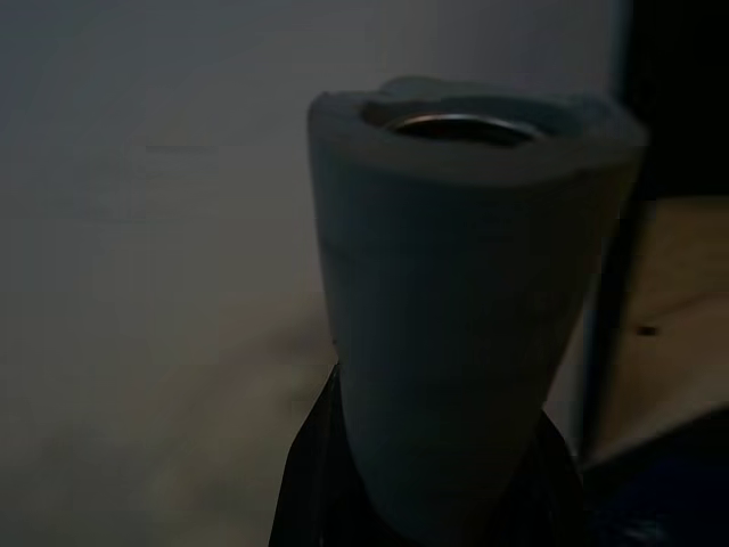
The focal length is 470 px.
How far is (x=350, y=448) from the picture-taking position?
0.212 feet

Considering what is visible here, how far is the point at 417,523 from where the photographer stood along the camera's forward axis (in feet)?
0.211

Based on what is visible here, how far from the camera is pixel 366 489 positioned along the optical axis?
0.221ft

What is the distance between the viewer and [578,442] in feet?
2.044

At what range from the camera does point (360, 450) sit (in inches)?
2.57
